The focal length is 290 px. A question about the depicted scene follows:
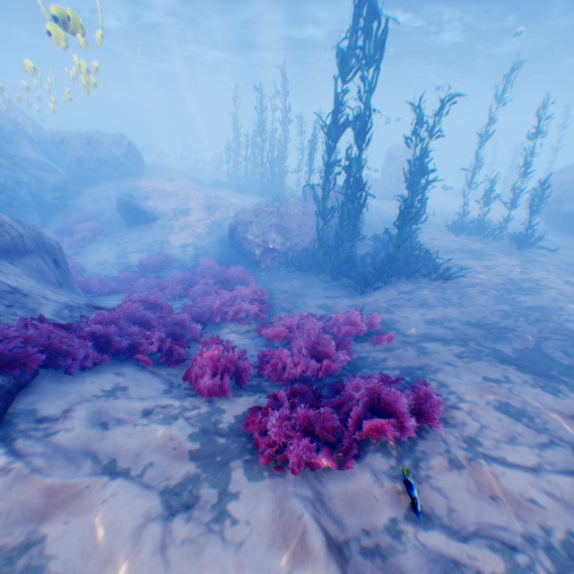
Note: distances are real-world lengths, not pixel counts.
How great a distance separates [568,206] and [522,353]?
49.7ft

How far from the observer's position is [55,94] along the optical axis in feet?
218

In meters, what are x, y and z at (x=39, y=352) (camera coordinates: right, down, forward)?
(-2.85, 0.76, 3.31)

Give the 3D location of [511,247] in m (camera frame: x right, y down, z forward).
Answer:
(9.80, -1.74, 12.52)

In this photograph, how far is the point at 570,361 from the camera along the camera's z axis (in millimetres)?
5102

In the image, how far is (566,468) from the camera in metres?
3.10

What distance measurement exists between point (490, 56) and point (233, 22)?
77.1 feet

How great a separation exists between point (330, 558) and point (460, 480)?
1574mm

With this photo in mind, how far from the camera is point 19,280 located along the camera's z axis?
547cm

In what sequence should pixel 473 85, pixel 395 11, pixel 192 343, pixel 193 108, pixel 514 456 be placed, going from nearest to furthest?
pixel 514 456 → pixel 192 343 → pixel 395 11 → pixel 473 85 → pixel 193 108

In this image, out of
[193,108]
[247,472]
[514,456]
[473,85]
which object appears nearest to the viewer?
[247,472]

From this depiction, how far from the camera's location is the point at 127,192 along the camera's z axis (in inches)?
610

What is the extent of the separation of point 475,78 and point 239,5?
2818 cm

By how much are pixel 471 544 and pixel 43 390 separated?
4.60 metres

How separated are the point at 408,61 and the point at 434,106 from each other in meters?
24.8

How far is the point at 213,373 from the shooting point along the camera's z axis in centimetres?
403

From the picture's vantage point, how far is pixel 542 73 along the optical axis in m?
29.8

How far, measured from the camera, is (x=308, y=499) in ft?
8.61

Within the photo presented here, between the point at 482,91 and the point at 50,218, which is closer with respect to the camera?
the point at 50,218

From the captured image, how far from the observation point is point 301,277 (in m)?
11.3

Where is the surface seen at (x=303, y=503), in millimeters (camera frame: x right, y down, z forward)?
(149, 1949, 2582)

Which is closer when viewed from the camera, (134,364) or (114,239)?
(134,364)

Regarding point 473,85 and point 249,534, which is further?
point 473,85
